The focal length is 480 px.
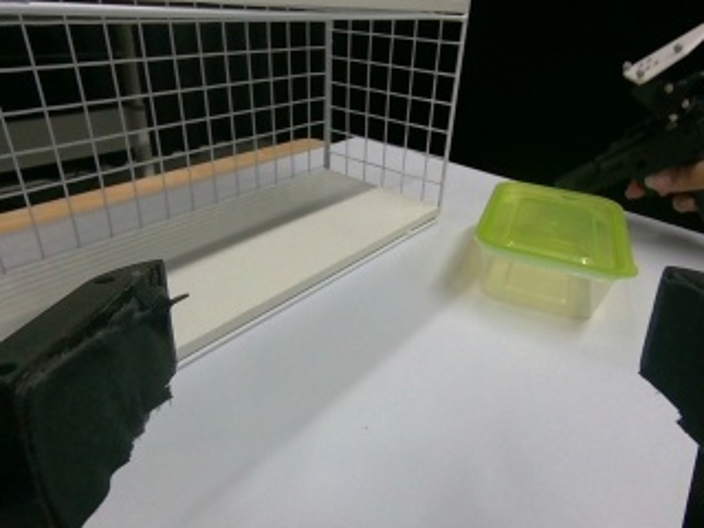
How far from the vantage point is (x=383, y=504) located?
0.21 metres

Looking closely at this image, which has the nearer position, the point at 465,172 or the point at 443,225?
the point at 443,225

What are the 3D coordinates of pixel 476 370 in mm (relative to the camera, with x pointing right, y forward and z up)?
(77, 295, -66)

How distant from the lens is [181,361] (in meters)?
0.28

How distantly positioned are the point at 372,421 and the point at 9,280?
0.27 metres

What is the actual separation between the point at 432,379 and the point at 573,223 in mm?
185

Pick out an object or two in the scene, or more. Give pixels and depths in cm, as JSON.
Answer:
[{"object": "container", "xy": [555, 225], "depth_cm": 37.0}]

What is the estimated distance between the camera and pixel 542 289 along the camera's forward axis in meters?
0.35

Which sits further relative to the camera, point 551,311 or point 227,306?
point 551,311

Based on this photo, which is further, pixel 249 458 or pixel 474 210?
pixel 474 210

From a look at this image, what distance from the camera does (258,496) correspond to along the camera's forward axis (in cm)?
21.5

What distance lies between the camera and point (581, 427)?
0.26 metres

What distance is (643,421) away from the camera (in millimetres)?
264

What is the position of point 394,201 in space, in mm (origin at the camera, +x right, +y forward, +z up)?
(44, 489, 64)

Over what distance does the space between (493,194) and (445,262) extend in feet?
0.25

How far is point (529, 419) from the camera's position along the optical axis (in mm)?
263

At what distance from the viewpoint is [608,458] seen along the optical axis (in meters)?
0.24

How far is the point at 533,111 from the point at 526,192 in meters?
0.33
